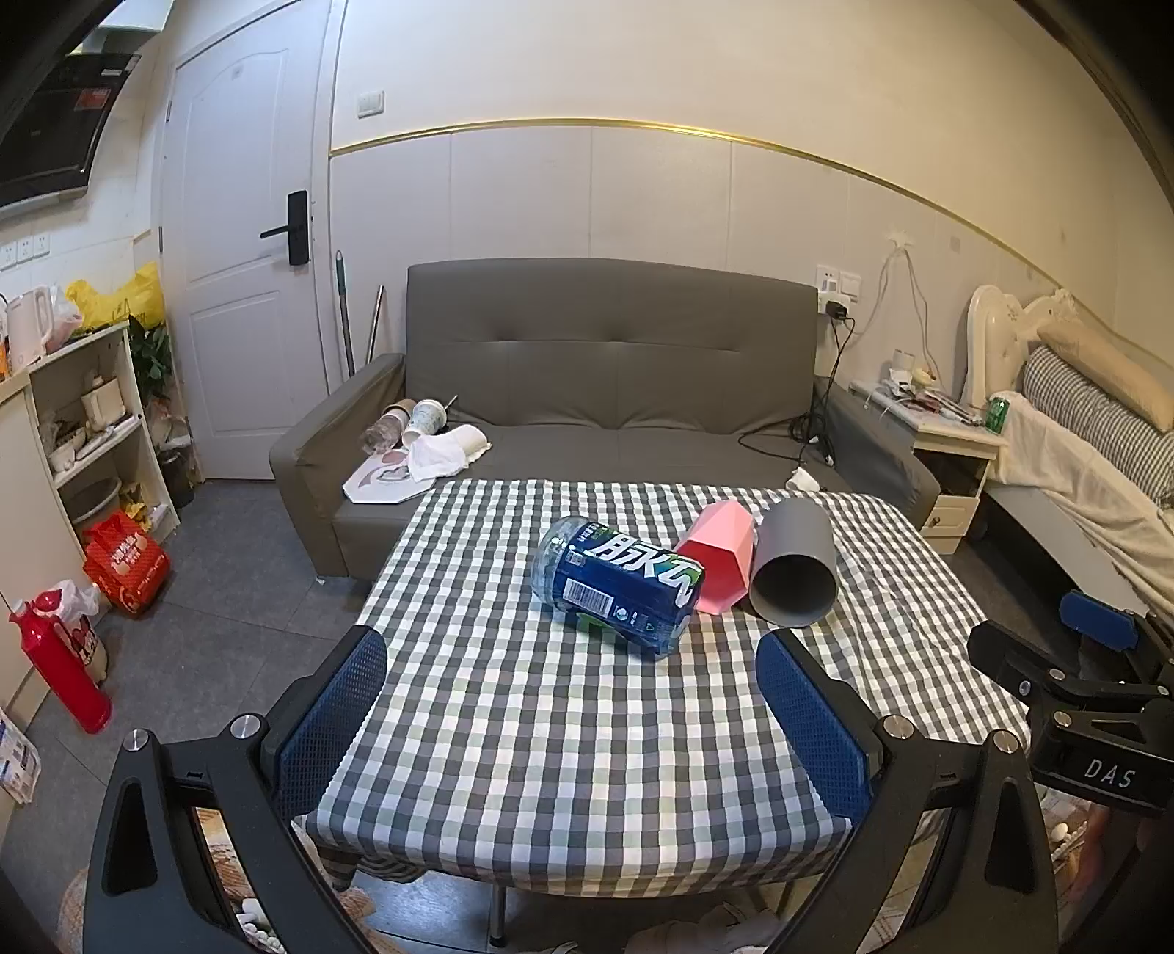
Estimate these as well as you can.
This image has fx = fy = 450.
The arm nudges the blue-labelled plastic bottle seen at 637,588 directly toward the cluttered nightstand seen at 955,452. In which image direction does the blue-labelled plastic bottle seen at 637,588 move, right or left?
right
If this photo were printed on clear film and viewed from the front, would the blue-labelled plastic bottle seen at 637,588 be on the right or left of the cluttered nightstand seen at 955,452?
left
